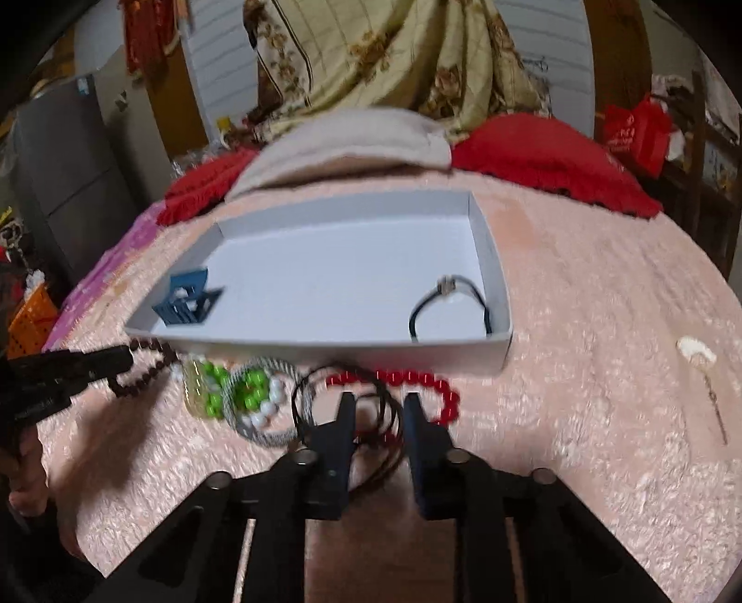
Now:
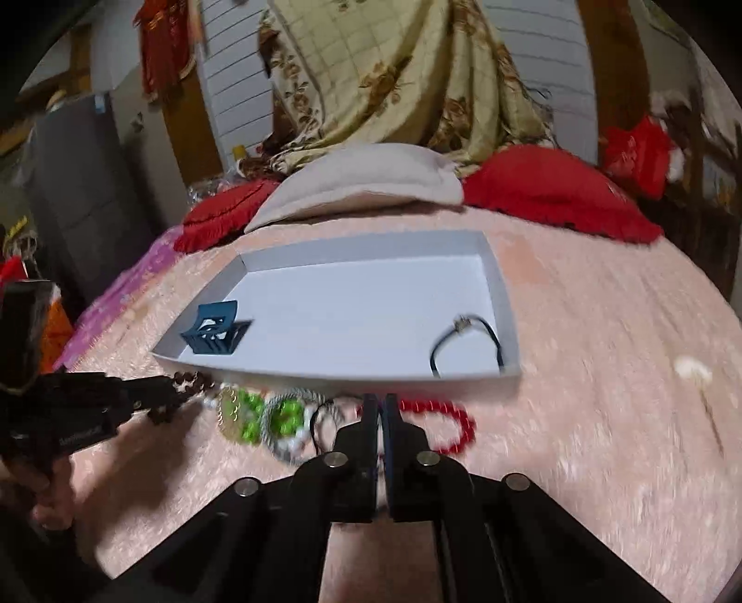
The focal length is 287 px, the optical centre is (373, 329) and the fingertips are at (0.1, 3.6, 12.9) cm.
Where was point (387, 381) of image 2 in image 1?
[362, 347]
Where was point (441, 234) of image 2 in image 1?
[427, 194]
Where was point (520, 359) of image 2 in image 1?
[510, 325]
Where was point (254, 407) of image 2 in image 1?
[219, 379]
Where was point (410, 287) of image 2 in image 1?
[391, 248]
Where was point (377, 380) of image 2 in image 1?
[351, 346]
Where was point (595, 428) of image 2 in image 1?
[594, 404]
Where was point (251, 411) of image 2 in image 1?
[216, 384]
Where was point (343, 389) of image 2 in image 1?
[312, 357]
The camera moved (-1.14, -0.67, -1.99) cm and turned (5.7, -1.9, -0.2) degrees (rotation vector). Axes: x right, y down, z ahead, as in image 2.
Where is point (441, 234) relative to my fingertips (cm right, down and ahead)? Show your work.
In image 1: (427, 194)
Lens distortion: small
With the camera's turn undone = (427, 194) rotated by (-5.7, 1.9, 0.2) degrees = (435, 227)
Parallax in y = 227 − 234 = -7 px, too small to triangulate
Estimated depth ≈ 31.2 cm
Right of the camera ≈ 7.9 cm
Down from the camera ≈ -11.0 cm
Offset = (right, down, depth) − fingertips = (7.9, -11.0, 31.2) − (0.1, 3.6, 12.9) = (7.8, -14.6, 18.3) cm
Between the fingers? no
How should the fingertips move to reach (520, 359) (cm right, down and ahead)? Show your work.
In image 1: (510, 325)
Lens distortion: too large to triangulate
Estimated depth ≈ 15.5 cm
Right of the camera ≈ 8.8 cm
Down from the camera ≈ 1.8 cm
Offset = (right, down, depth) − fingertips = (8.8, 1.8, 15.5) − (0.1, 3.6, 12.9) = (8.7, -1.8, 2.6) cm
Between the fingers? no
